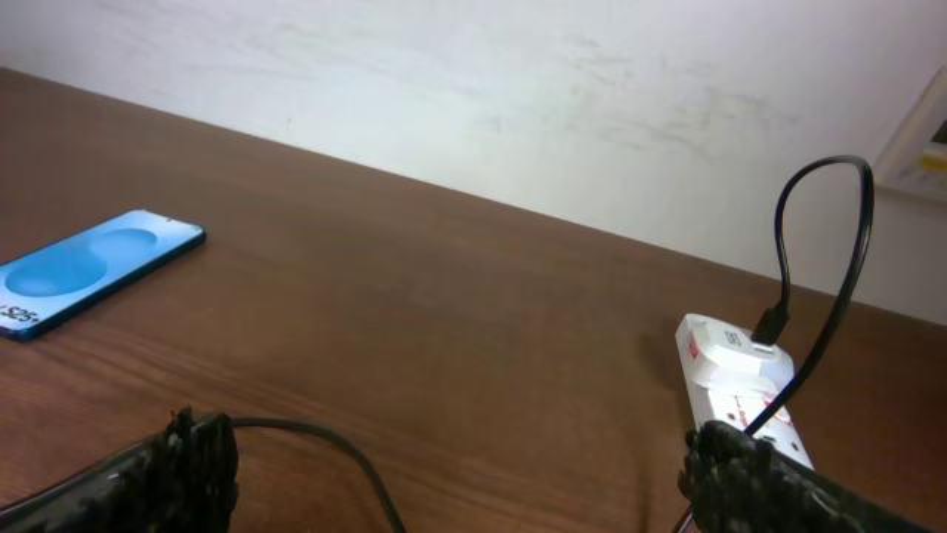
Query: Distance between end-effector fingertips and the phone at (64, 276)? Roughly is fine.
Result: 374 mm away.
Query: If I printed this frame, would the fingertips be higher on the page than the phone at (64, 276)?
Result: No.
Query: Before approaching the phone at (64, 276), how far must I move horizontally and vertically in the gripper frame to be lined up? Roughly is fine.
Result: Move 287 mm to the left and 75 mm down.
